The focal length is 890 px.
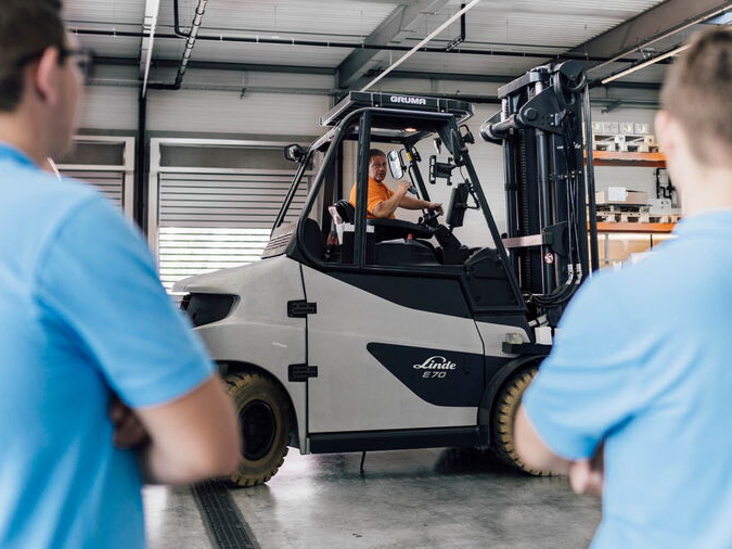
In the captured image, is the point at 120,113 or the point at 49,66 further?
the point at 120,113

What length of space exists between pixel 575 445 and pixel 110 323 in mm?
679

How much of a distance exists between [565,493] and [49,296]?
18.6 ft

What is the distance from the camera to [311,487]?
6389 mm

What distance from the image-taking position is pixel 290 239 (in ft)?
20.9

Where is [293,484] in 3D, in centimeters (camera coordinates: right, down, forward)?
(-53, 153, 651)

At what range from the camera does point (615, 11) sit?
1475 centimetres

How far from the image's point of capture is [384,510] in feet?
18.6

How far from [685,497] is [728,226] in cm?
37

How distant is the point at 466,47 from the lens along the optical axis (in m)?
16.4

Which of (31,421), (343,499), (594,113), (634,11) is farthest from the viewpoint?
(594,113)

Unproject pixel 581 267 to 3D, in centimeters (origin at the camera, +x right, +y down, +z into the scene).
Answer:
(170, -6, 701)

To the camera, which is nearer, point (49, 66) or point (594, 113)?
point (49, 66)

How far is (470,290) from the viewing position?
21.7 ft

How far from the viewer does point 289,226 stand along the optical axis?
6.77m

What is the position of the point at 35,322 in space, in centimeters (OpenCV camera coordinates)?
(-38, 6, 103)

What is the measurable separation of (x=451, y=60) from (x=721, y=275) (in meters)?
16.5

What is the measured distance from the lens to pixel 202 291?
254 inches

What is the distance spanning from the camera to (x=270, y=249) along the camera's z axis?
6.94m

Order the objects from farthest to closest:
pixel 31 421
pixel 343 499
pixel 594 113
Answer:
pixel 594 113, pixel 343 499, pixel 31 421

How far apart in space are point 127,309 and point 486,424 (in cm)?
571

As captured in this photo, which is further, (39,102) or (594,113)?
(594,113)

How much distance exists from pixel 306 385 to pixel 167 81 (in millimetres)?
11763
